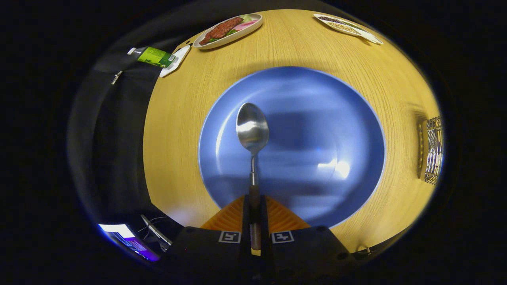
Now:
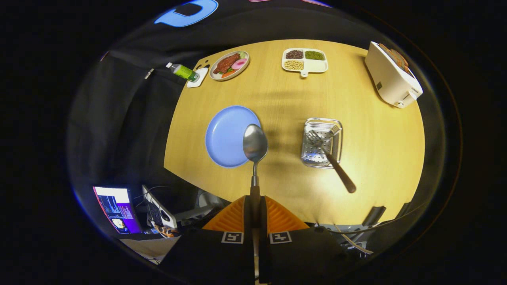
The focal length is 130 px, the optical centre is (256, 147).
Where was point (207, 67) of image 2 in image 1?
[190, 44]
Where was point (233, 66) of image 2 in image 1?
[236, 28]
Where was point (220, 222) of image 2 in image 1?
on the gripper
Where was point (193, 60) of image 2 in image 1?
[169, 49]
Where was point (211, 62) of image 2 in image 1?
[194, 40]
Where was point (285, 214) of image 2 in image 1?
on the gripper
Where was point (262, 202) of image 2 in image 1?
on the gripper
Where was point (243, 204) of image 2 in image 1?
on the gripper
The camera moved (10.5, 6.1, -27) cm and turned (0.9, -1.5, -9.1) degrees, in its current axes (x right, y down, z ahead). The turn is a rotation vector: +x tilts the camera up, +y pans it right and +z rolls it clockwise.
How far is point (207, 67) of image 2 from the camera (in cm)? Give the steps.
Match in image 1: (190, 44)
Lens distortion: too large to triangulate
Estimated depth ≈ 54.8 cm
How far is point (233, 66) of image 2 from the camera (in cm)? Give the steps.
Match in image 1: (236, 28)
Lens distortion: too large to triangulate
Estimated depth ≈ 44.3 cm
